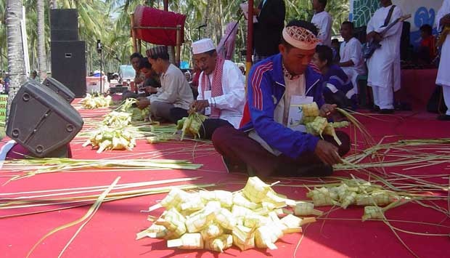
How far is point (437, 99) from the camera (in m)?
6.348
